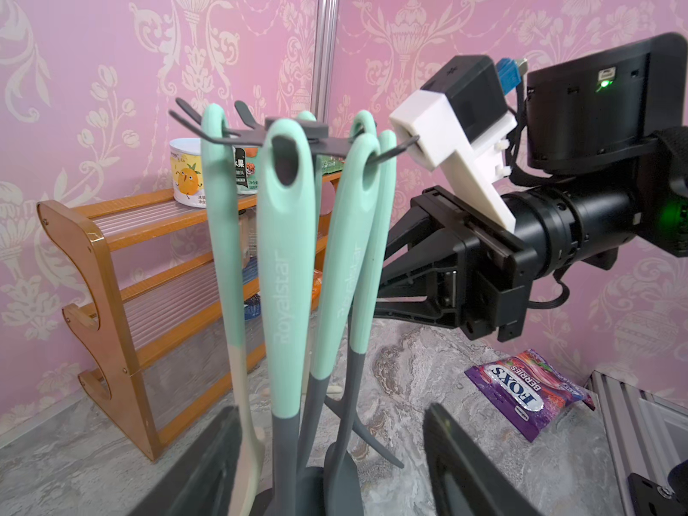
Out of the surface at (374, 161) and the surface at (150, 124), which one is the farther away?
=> surface at (150, 124)
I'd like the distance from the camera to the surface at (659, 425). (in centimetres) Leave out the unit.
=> 52.2
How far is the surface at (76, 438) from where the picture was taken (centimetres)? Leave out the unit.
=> 38.1
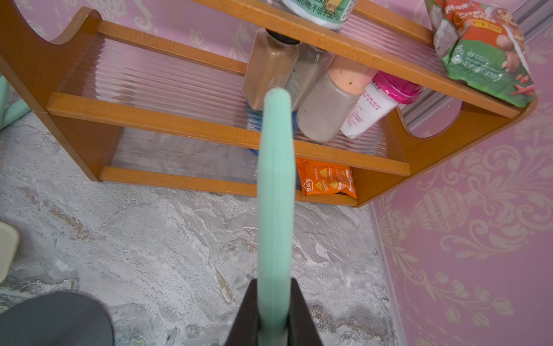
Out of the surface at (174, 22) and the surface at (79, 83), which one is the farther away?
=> surface at (174, 22)
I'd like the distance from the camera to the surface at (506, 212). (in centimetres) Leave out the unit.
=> 32.2
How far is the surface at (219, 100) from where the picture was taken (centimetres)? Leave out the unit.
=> 27.7
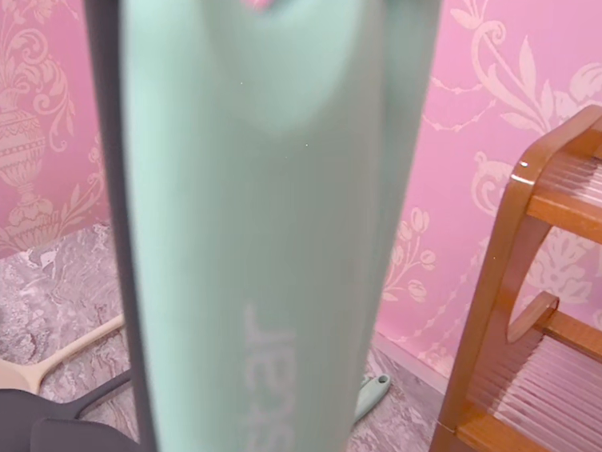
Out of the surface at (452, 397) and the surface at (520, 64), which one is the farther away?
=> surface at (520, 64)
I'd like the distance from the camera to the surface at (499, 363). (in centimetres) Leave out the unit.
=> 32.7
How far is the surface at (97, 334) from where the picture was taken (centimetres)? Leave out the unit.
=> 56.1
